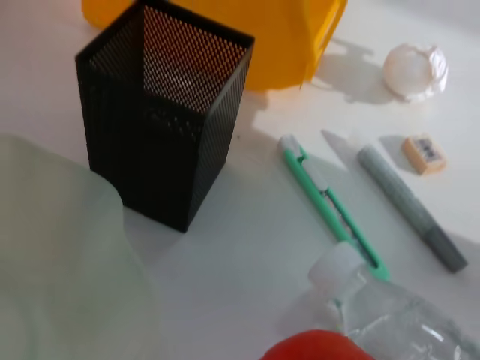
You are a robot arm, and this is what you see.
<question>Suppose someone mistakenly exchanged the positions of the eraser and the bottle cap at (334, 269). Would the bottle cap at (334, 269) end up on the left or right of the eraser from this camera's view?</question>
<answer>Right.</answer>
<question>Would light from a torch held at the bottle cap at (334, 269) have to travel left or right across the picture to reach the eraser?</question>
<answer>Right.</answer>
